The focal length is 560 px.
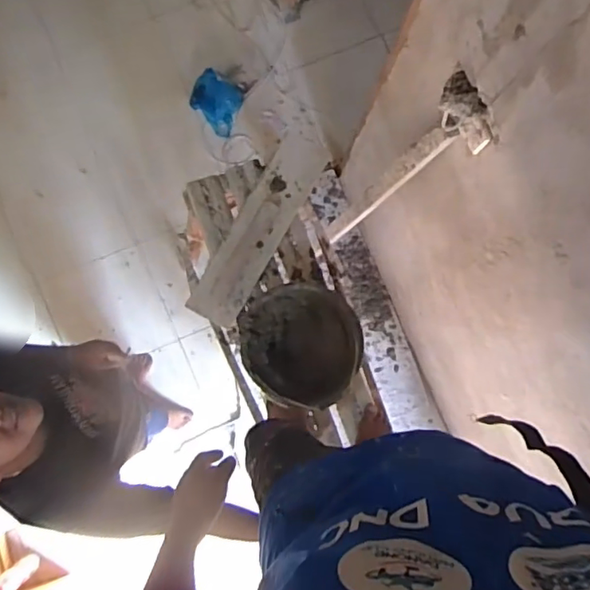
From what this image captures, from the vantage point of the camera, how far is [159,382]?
2219mm

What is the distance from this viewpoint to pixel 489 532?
0.328 meters

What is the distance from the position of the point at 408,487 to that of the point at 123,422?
1096 millimetres

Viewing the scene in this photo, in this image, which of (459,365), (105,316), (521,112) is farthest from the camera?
(105,316)

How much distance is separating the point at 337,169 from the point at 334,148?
0.095 metres

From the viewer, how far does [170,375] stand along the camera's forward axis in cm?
223.5

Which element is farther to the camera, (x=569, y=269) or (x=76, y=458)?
(x=76, y=458)

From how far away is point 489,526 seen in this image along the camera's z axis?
337mm

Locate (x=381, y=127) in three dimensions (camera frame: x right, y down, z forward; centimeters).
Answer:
(26.4, -51.1, 170.6)

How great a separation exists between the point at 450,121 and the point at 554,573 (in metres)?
1.081

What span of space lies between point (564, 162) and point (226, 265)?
0.743 m

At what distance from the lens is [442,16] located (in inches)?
44.79

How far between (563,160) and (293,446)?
64.8 cm

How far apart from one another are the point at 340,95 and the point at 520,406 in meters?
1.386

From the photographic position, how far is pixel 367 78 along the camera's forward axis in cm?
219.6

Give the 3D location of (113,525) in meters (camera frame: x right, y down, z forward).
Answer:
(-0.424, 0.539, 1.308)

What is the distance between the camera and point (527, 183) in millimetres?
1065

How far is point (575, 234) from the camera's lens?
994mm

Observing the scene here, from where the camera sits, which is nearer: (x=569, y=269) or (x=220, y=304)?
(x=569, y=269)

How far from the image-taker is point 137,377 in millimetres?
2180

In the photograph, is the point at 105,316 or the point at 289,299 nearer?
the point at 289,299

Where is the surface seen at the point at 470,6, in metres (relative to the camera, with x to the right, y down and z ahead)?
(0.325, -0.535, 1.039)

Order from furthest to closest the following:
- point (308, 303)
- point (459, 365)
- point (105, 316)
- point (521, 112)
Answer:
1. point (105, 316)
2. point (459, 365)
3. point (308, 303)
4. point (521, 112)
